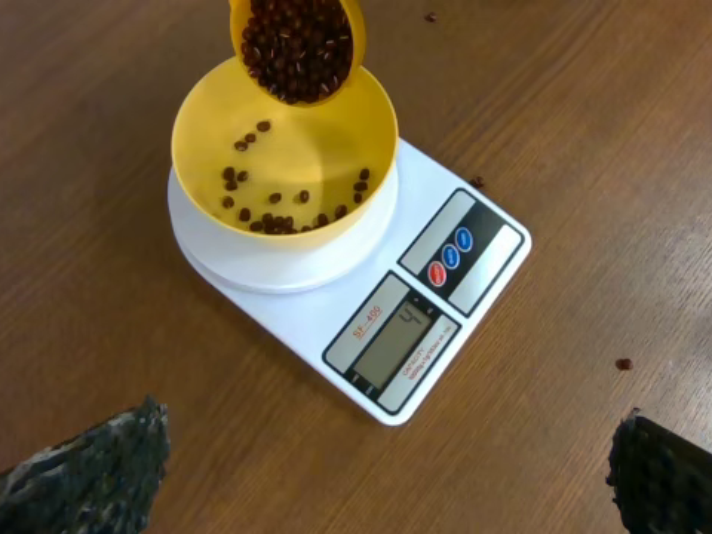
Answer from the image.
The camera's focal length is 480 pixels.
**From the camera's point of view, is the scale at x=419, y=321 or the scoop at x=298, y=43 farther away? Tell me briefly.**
Farther: the scale

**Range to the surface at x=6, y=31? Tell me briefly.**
Roughly 409 millimetres from the viewpoint.

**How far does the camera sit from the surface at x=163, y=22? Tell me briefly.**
The camera is 403 millimetres from the surface at x=163, y=22.

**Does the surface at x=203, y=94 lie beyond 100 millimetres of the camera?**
Yes.

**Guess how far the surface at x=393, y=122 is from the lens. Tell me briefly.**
I'd estimate 257 millimetres.

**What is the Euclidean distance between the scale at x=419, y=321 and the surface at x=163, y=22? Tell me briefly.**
Approximately 322 millimetres.

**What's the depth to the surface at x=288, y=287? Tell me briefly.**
285 millimetres or so.

